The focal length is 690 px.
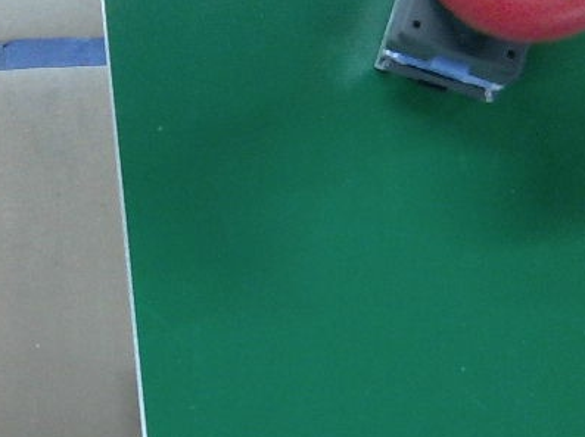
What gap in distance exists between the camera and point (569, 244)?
183 mm

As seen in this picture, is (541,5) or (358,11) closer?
(541,5)

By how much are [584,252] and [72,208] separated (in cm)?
17.2

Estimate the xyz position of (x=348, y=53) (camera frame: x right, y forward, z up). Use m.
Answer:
(0.014, 0.179, 0.042)

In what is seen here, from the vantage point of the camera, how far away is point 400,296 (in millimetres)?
183

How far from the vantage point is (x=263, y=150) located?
179 mm

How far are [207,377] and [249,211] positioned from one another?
1.82 inches

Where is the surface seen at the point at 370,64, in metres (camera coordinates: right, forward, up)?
(0.020, 0.179, 0.040)

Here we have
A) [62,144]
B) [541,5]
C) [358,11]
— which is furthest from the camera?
[62,144]

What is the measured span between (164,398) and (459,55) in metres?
0.11

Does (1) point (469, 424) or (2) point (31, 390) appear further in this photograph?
(2) point (31, 390)

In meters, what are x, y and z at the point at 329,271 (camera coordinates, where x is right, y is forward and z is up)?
(0.010, 0.182, -0.014)

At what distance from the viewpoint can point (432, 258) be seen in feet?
0.60

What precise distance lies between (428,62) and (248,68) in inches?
1.77

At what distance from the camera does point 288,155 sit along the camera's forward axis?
18.0cm

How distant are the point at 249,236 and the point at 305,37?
0.174ft

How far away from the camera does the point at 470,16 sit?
12.8 centimetres

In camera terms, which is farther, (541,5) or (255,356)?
(255,356)

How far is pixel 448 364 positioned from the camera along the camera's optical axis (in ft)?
0.61

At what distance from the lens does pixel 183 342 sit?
0.18 m

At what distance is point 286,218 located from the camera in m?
0.18

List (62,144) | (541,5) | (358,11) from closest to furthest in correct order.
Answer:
(541,5) → (358,11) → (62,144)

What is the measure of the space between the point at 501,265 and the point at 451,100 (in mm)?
45
